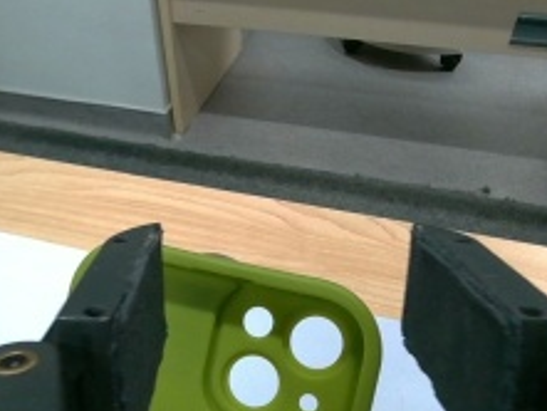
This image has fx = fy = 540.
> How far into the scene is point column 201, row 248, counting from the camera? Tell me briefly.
From the viewpoint of this photo, point column 201, row 248 is 12.7 inches away.
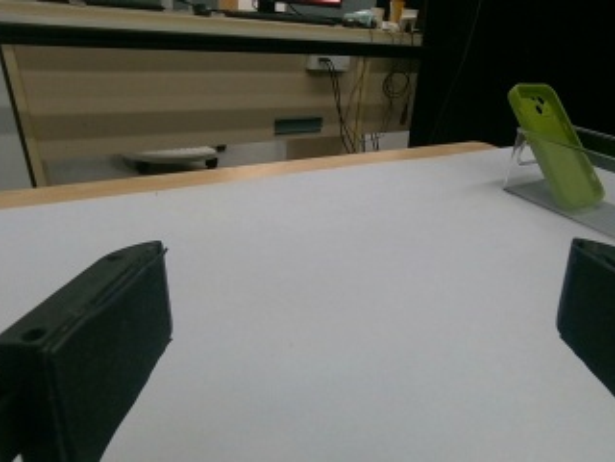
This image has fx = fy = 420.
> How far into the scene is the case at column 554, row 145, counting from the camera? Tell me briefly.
From the viewpoint of this photo, the case at column 554, row 145 is 16.6 inches away.
